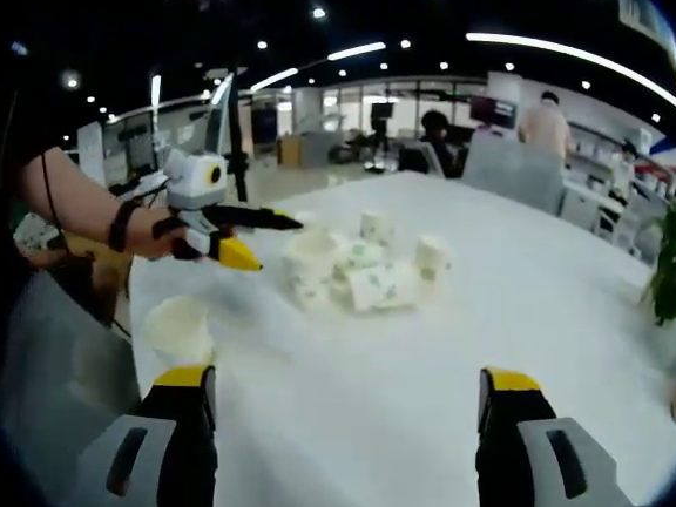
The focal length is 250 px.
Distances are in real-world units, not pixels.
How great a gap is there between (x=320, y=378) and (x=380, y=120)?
15.915 ft

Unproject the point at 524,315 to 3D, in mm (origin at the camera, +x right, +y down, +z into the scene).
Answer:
(274, 89, 285)

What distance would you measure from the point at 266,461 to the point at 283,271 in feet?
0.96

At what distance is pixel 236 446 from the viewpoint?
155 millimetres

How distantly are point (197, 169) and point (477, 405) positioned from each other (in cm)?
39.9

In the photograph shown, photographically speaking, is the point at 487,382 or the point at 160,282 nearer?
the point at 487,382

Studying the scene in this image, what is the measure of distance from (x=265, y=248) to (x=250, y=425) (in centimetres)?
34.6

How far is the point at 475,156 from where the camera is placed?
3.038 ft

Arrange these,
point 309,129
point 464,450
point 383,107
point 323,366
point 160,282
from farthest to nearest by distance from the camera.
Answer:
1. point 309,129
2. point 383,107
3. point 160,282
4. point 323,366
5. point 464,450

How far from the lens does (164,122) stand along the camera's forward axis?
417.8 centimetres

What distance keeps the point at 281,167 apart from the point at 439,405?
576.8cm

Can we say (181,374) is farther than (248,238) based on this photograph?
No

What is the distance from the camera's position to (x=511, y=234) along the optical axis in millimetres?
531

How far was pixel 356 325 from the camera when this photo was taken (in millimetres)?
294

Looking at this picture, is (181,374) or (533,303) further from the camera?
(533,303)

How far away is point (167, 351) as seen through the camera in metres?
0.16

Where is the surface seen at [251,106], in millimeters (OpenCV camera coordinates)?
(-2084, -3545, 4973)

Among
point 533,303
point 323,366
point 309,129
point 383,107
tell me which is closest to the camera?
point 323,366

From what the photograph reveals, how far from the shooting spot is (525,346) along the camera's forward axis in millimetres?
235

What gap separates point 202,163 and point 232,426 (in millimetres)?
286

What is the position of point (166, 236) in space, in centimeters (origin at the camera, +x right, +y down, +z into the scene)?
(-19.9, -2.1, 23.8)

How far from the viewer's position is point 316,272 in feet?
0.95

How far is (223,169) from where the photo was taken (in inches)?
11.39
